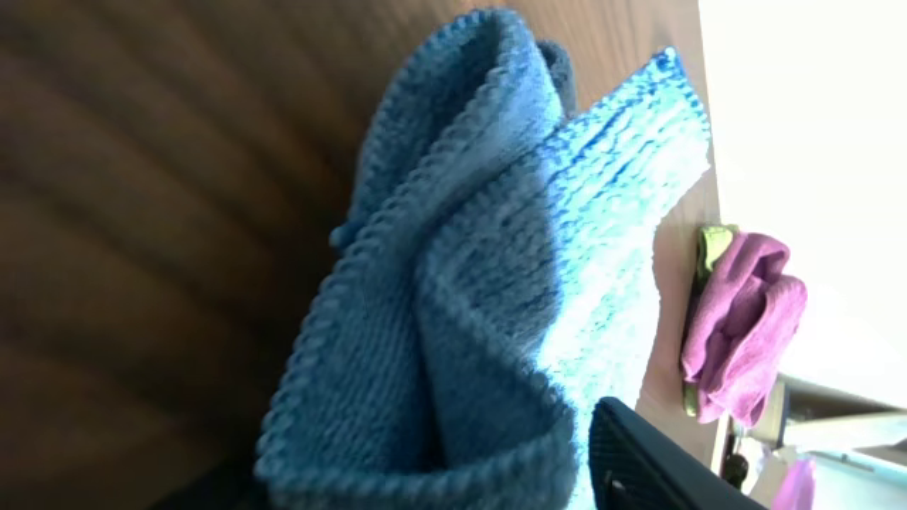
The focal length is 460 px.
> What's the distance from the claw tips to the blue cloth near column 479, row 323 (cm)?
2.6 centimetres
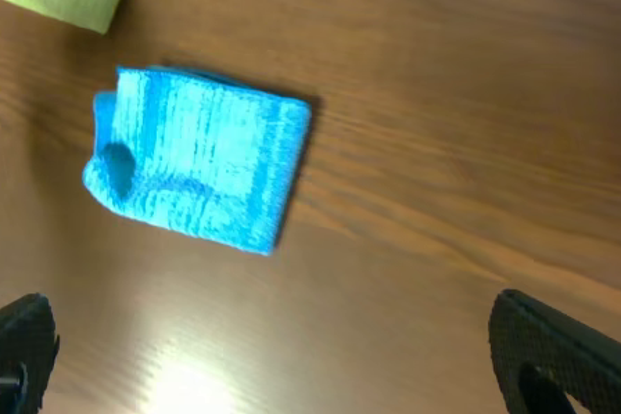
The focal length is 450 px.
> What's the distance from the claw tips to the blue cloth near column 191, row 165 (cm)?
25.6 centimetres
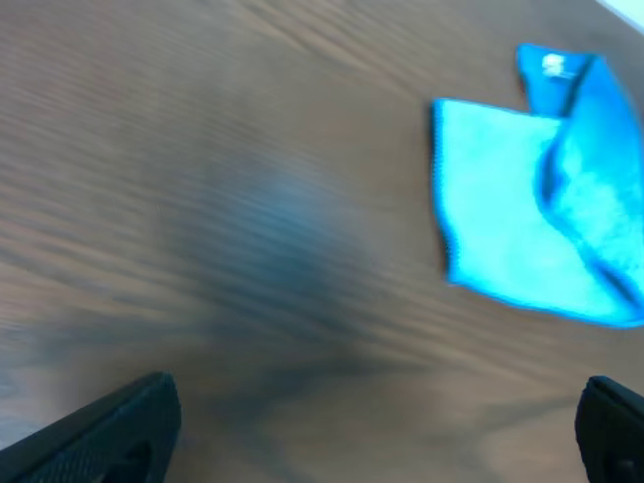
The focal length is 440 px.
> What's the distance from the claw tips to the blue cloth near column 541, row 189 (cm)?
25.4 centimetres
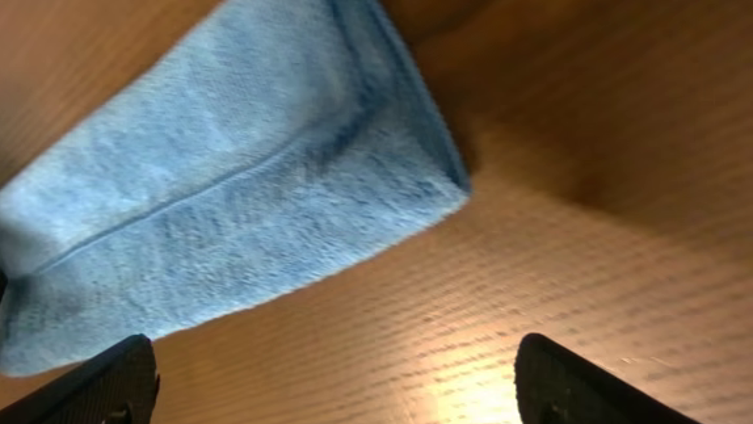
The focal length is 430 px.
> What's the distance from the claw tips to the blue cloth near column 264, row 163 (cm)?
9.2 centimetres
